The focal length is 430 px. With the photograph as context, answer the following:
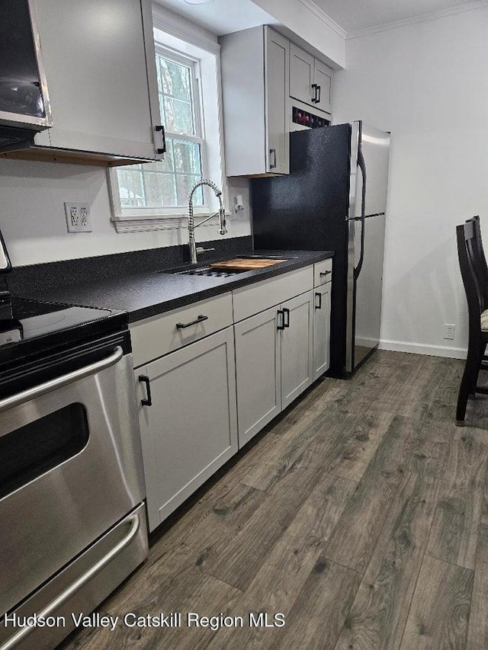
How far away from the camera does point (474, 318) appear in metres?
2.21

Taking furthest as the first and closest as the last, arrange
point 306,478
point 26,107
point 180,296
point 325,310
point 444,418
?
1. point 325,310
2. point 444,418
3. point 306,478
4. point 180,296
5. point 26,107

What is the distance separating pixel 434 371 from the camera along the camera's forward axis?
3.11m

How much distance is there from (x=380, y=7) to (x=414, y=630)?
11.1 ft

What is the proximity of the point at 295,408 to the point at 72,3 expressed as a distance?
2149mm

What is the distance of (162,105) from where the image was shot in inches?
94.6

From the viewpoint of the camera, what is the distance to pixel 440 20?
2951 mm

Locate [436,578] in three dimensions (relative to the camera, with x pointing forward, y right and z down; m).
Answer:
(1.40, 0.63, 0.83)

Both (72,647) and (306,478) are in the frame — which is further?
(306,478)

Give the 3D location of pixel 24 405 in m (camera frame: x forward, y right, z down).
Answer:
(1.01, -0.51, 0.19)

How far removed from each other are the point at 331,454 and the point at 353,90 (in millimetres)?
2770

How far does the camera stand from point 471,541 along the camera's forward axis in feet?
5.08

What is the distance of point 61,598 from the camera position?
1.14 meters

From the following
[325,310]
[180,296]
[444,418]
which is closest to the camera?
[180,296]

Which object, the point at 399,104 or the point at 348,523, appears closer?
the point at 348,523

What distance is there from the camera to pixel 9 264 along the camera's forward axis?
1389 millimetres

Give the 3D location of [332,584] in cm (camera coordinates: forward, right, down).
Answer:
(139, 29, 84)

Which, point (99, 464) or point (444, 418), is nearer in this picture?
point (99, 464)

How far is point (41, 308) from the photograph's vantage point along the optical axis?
1362 mm

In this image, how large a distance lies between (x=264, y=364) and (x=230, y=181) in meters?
1.35

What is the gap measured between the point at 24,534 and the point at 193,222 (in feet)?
5.75

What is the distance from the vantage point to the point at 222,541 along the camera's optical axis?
62.6 inches

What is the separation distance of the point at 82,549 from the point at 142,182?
175 cm
